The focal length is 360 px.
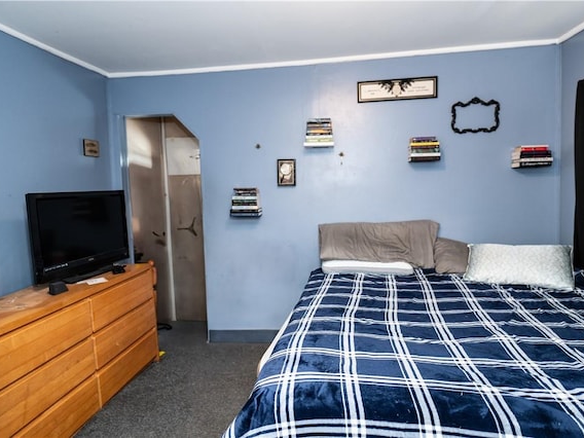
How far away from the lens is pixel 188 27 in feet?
7.84

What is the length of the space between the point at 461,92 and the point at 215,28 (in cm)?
199

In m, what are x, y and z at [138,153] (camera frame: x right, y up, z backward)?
(-1.57, 0.67, -3.67)

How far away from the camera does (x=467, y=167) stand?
9.75 ft

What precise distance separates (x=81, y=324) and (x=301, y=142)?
6.97 feet

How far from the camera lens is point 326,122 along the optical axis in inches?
119

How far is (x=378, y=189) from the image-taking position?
10.1 feet

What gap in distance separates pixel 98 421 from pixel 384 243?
2.34 metres

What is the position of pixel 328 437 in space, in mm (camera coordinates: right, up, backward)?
(108, -647, -1064)

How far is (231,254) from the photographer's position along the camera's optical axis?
10.8 ft

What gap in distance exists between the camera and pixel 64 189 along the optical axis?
2.77 metres

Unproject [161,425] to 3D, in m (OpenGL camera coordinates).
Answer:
(-0.76, -1.21, -2.10)

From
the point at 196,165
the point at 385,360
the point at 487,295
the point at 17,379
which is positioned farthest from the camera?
the point at 196,165

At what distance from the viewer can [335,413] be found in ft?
3.57

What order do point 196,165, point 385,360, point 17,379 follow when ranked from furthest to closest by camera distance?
point 196,165, point 17,379, point 385,360

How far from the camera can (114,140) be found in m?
3.35

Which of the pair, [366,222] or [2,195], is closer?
[2,195]

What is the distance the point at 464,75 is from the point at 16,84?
3280mm

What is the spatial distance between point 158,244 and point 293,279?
5.46 feet

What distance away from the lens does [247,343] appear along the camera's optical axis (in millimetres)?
3297

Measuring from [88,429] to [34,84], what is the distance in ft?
7.50

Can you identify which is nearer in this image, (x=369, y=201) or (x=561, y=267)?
(x=561, y=267)

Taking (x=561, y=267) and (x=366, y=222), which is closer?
(x=561, y=267)
